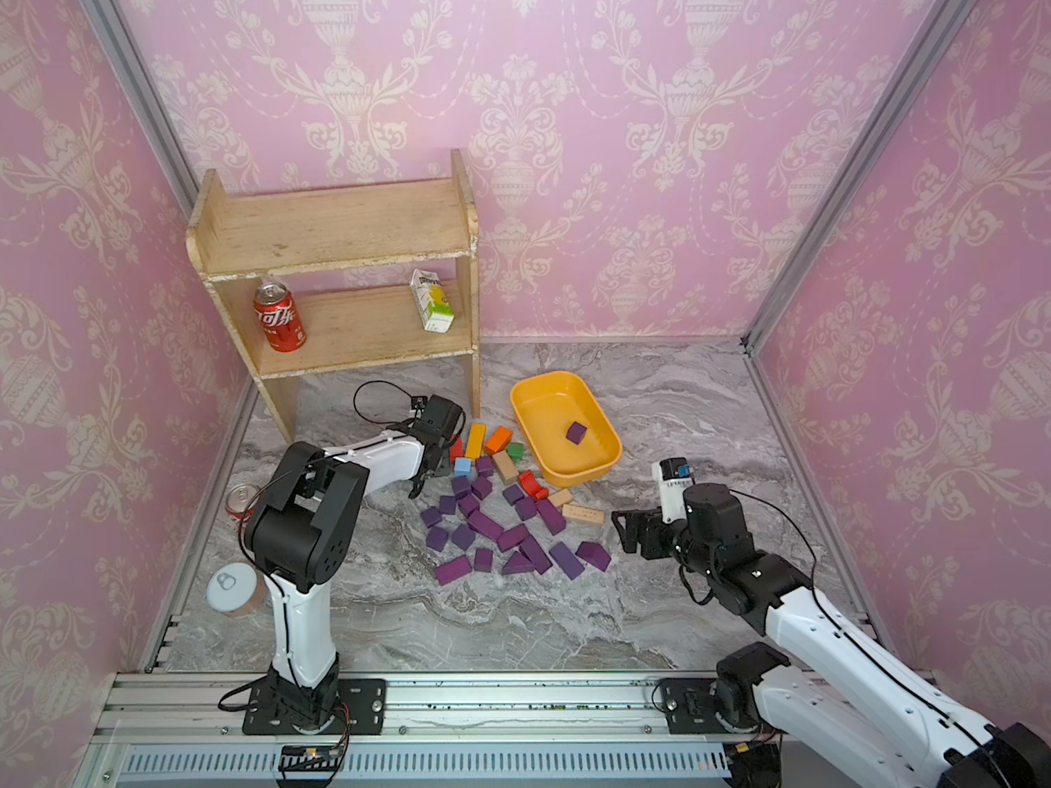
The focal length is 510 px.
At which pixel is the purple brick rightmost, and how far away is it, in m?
(594, 554), 0.880 m
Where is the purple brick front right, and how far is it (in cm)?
(570, 565), 88.7 cm
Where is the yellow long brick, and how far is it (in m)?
(473, 444), 1.039 m
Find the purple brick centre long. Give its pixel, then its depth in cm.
(485, 526), 92.5 cm
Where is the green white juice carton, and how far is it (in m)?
(429, 293), 0.937 m
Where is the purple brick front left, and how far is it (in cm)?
(445, 572), 88.1 cm
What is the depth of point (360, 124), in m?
0.88
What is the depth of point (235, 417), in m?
1.15
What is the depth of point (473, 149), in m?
0.91
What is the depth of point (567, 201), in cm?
98.8
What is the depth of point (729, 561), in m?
0.63
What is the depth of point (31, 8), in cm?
63.6
